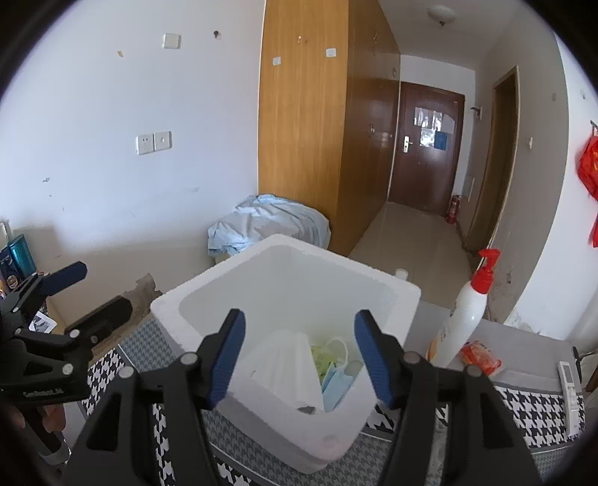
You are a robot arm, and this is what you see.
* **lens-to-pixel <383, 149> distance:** 7 feet
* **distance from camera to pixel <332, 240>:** 5 feet
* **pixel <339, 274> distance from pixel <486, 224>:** 9 feet
